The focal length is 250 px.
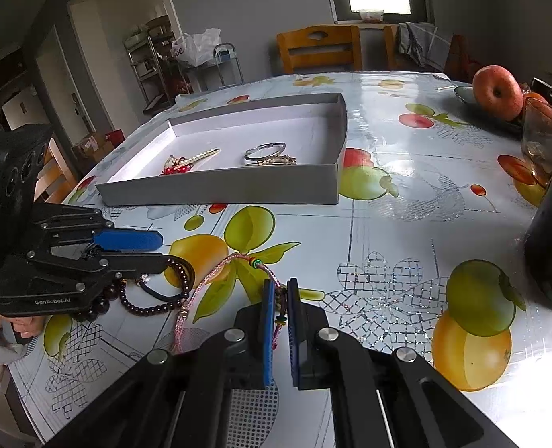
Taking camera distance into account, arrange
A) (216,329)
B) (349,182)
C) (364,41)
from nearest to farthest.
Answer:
1. (216,329)
2. (349,182)
3. (364,41)

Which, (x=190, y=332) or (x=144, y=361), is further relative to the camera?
(x=190, y=332)

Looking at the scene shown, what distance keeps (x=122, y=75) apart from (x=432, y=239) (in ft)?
9.324

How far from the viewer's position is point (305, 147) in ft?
0.869

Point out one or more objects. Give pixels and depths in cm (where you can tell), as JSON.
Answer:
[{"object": "pink cord bracelet", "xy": [215, 271]}, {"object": "fruit-print table", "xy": [401, 213], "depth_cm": 17.0}]

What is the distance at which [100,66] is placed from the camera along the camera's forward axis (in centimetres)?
155.0

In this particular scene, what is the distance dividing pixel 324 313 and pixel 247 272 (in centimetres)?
7.8

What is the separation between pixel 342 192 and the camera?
7.94 inches

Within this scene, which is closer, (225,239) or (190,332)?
(190,332)

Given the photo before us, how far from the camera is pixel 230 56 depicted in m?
1.109

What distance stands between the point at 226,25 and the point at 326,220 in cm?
147.5

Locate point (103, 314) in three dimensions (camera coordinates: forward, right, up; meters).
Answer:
(0.158, -0.143, -0.074)

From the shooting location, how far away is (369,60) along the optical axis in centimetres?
99.2

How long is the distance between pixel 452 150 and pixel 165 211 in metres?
0.320

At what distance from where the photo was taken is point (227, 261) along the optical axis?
0.174 m

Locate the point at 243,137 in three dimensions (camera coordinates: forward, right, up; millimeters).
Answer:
(326, -45, 120)

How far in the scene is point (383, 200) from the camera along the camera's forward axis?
0.606ft

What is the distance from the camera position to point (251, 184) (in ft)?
0.649
